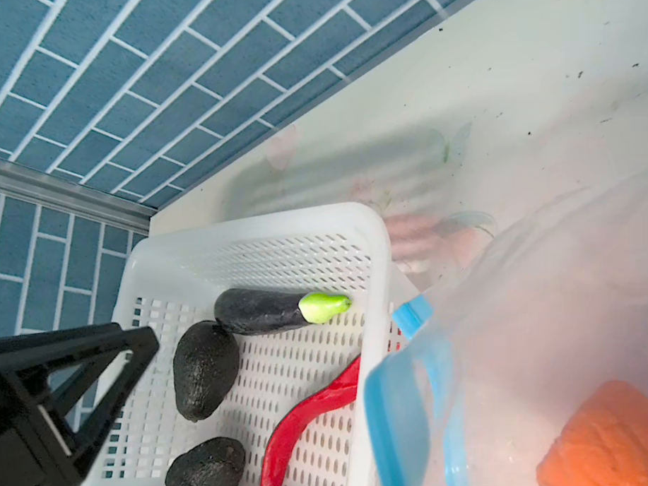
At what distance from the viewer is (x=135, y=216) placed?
796 millimetres

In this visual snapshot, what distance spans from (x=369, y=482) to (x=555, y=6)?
0.325 metres

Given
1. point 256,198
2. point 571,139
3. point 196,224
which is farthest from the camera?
point 196,224

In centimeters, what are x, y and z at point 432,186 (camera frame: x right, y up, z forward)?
(8.9, 4.1, 37.9)

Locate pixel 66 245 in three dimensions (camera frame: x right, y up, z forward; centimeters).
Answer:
(-35.7, -0.8, 74.0)

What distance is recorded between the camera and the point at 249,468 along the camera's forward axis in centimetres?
46.1

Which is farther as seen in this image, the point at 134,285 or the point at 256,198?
the point at 256,198

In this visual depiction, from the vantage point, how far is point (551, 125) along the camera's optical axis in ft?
1.029

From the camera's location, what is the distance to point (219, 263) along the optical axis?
18.43 inches

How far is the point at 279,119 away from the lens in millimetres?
599

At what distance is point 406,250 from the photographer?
38.1 cm

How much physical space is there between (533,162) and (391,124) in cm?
14.8

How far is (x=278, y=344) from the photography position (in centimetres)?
47.4

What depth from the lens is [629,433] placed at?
196 mm

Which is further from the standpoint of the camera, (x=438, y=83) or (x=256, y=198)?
(x=256, y=198)

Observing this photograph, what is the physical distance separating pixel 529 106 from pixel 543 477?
0.233m

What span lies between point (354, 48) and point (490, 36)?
0.159 meters

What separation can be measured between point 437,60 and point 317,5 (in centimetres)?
12.2

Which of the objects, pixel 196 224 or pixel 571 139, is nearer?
pixel 571 139

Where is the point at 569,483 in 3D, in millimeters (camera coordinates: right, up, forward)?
(115, -106, 203)

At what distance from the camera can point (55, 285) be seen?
2.342ft

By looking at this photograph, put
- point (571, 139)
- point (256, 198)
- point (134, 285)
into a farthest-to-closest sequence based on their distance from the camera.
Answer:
point (256, 198) > point (134, 285) > point (571, 139)

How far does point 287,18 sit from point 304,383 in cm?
31.5
